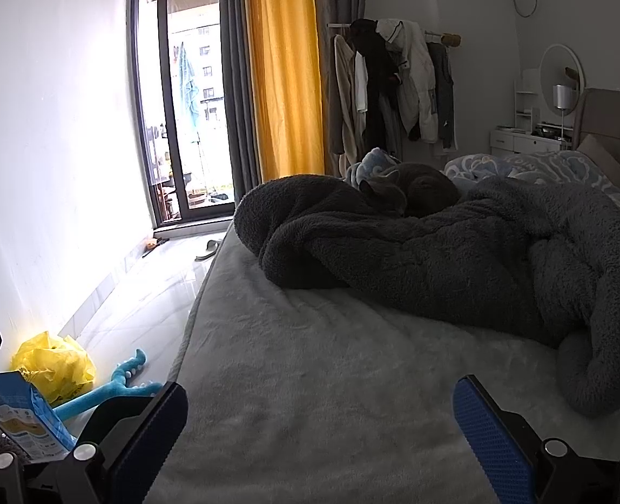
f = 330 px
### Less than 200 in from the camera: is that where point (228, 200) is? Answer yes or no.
yes

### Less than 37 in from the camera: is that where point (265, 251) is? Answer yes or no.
yes

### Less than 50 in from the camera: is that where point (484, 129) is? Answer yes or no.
no

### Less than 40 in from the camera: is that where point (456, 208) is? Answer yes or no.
yes

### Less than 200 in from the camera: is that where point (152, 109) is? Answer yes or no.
yes

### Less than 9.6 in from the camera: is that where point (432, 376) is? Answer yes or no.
no

